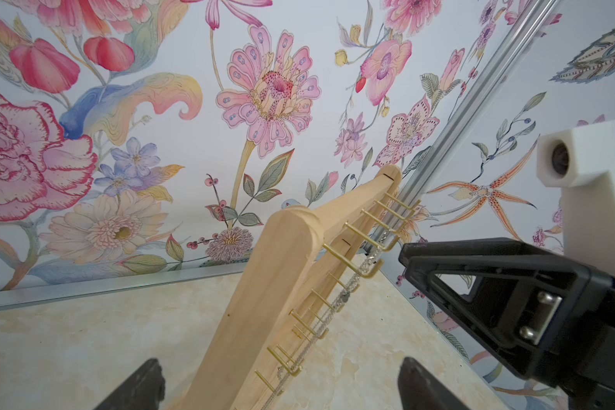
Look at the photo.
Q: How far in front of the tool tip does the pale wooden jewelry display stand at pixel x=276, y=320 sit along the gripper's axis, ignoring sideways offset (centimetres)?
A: The pale wooden jewelry display stand at pixel x=276, y=320 is 2.8 cm ahead.
